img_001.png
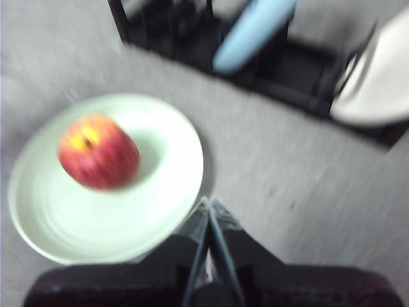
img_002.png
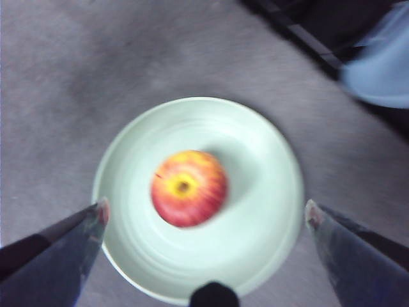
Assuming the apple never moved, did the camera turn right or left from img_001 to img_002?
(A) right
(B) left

(B) left

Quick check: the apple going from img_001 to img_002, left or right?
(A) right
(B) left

(A) right

